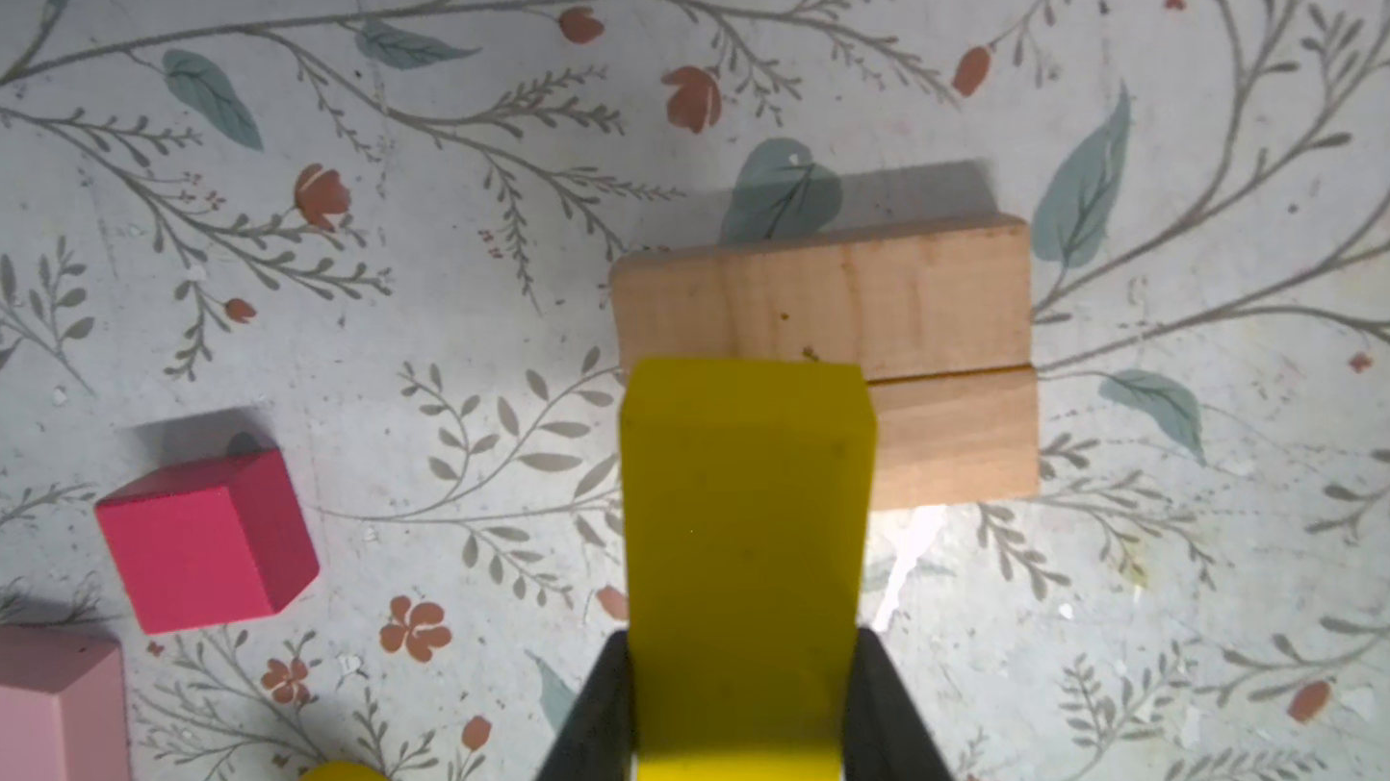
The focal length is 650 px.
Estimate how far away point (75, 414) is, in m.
0.14
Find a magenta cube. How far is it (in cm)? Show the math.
Location: (201, 528)
Endpoints: (183, 465), (233, 620)
Size in the image = √((233 - 183)² + (620 - 465)²) = 163 px
True size ≈ 3.2 cm
Depth = focal length · true size / size in the image = 650 · 3.2 / 163 = 12.8 cm
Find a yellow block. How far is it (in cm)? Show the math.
Location: (747, 440)
Endpoints: (628, 576), (858, 586)
Size in the image = √((858 - 628)² + (586 - 576)²) = 230 px
True size ≈ 2.9 cm
Depth = focal length · true size / size in the image = 650 · 2.9 / 230 = 8.2 cm
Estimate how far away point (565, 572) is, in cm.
14.7
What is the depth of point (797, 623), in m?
0.08
